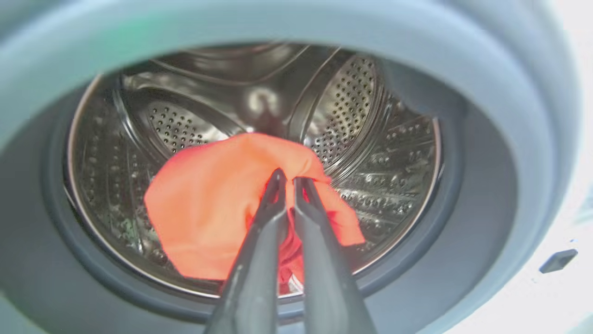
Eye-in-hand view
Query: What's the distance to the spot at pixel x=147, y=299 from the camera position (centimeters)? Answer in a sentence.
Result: The camera sees the spot at pixel x=147, y=299 at a depth of 22.0 cm.
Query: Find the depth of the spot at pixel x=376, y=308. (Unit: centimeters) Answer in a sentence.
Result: Seen from the camera, the spot at pixel x=376, y=308 lies at a depth of 25.0 cm.
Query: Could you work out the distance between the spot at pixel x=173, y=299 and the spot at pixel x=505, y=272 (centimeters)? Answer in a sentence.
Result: The Euclidean distance from the spot at pixel x=173, y=299 to the spot at pixel x=505, y=272 measures 30.0 cm.
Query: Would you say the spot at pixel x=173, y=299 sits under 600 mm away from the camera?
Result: yes
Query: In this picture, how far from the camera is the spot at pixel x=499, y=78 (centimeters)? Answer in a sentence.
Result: Relative to the camera, the spot at pixel x=499, y=78 sits at a depth of 7.9 cm.
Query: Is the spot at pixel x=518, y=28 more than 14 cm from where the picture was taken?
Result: no
